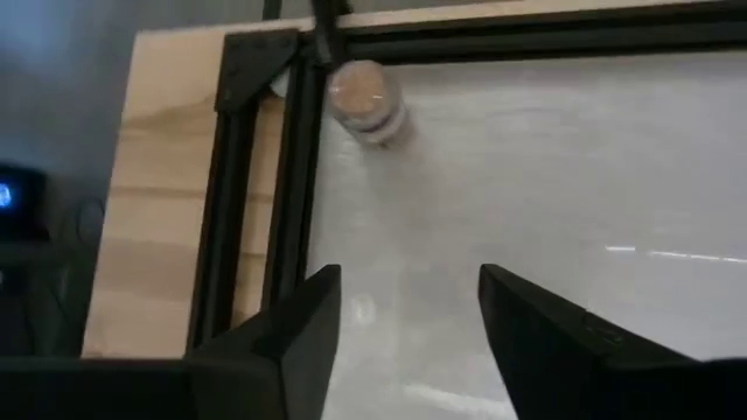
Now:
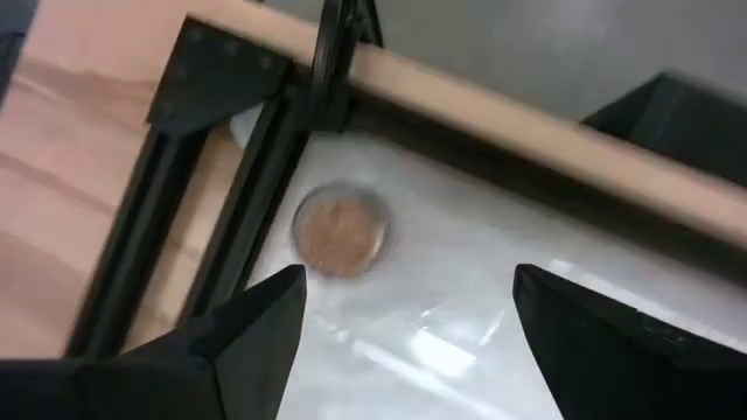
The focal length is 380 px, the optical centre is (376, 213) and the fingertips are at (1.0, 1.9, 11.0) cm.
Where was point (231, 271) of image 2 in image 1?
[296, 199]
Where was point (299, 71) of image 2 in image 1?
[306, 36]
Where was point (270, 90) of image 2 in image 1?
[290, 55]
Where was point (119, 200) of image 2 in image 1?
[207, 182]
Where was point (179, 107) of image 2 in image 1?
[234, 89]
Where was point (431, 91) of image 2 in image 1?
[393, 18]
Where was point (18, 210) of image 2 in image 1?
[142, 221]
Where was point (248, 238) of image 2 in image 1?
[303, 163]
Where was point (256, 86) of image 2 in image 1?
[281, 55]
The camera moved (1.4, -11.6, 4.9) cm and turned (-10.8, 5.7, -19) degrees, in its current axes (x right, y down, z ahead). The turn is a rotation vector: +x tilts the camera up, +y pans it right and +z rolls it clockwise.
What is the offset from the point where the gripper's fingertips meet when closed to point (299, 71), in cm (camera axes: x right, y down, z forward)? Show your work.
Same point in image 1: (306, 36)
Lens distortion: small
With the camera's turn undone = (306, 36) rotated by (10.8, -5.7, 19) degrees = (339, -86)
Parallax in y = -86 - 71 = -157 px
Pixels from centre = -86 - 213 = -299 px
Depth = (focal length * move down - pixels from centre * move ahead) / parallax = (380 * (-11.6) - (-299) * 4.9) / (-157) = (-4408 - (-1465.1)) / (-157) = -2942.9 / (-157) = 18.7 cm
Right of the camera = (x - centre x) * depth / focal length = (299 - 376) * 18.7 / 380 = -3.8 cm
Down from the camera = (y - centre y) * depth / focal length = (71 - 213) * 18.7 / 380 = -7.0 cm
Offset = (right, down, depth) - fingertips = (-3.8, -7.0, 18.7) - (1.0, 1.9, 11.0) = (-4.8, -8.9, 7.7) cm
If I closed now, would that point be between the fingertips? no
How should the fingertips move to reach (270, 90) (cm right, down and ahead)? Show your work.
Same point in image 1: (290, 55)
Lens distortion: small
With the camera's turn undone = (290, 55) rotated by (10.8, -5.7, 19) degrees = (315, -71)
Parallax in y = -71 - 90 = -161 px
Pixels from centre = -71 - 213 = -284 px
Depth = (focal length * move down - pixels from centre * move ahead) / parallax = (380 * (-11.6) - (-284) * 4.9) / (-161) = (-4408 - (-1391.6)) / (-161) = -3016.4 / (-161) = 18.7 cm
Right of the camera = (x - centre x) * depth / focal length = (270 - 376) * 18.7 / 380 = -5.2 cm
Down from the camera = (y - centre y) * depth / focal length = (90 - 213) * 18.7 / 380 = -6.1 cm
Offset = (right, down, depth) - fingertips = (-5.2, -6.1, 18.7) - (1.0, 1.9, 11.0) = (-6.2, -8.0, 7.7) cm
If I closed now, would that point be between the fingertips? no
